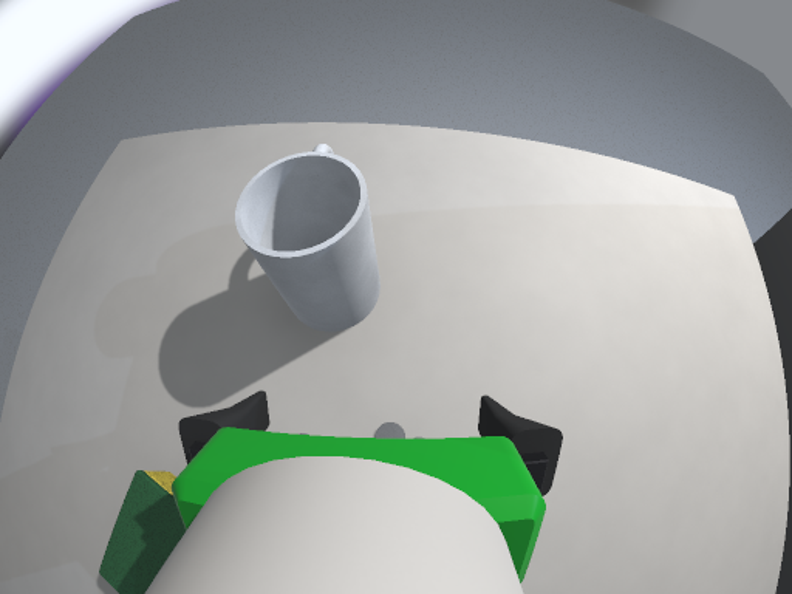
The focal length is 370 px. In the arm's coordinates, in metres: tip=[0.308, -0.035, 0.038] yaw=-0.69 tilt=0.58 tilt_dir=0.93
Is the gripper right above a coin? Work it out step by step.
Coin: at (390, 430)
Where the gripper would land: (382, 426)
Error right in the image ≈ 0.005 m
Error up in the image ≈ -0.003 m
Image right, in the arm's axes = (cos(yaw), sin(yaw)) = (cos(-0.69), sin(-0.69)) = (0.771, -0.637)
Image up, in the arm's axes = (-sin(yaw), cos(yaw)) = (0.637, 0.771)
Move = error right × image right + error up × image up = 0.005 × (0.771, -0.637) + (-0.003) × (0.637, 0.771) = (0.002, -0.005) m
Target = tip + move = (0.308, -0.035) + (0.002, -0.005) = (0.310, -0.040) m
Distance to move = √(0.002² + (-0.005)²) = 0.005 m
Lined up (within 0.02 m)? 0.005 < 0.02, so yes
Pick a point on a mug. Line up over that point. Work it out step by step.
Mug: at (305, 218)
Where the gripper would land: (382, 426)
Error right in the image ≈ -0.050 m
Error up in the image ≈ 0.122 m
Image right, in the arm's axes = (cos(yaw), sin(yaw)) = (cos(-0.69), sin(-0.69)) = (0.771, -0.637)
Image up, in the arm's axes = (-sin(yaw), cos(yaw)) = (0.637, 0.771)
Move = error right × image right + error up × image up = -0.050 × (0.771, -0.637) + 0.122 × (0.637, 0.771) = (0.039, 0.126) m
Target = tip + move = (0.308, -0.035) + (0.039, 0.126) = (0.347, 0.091) m
Distance to move = √(0.039² + 0.126²) = 0.132 m
Already lined up (within 0.02 m)? 0.132 ≥ 0.02, so no
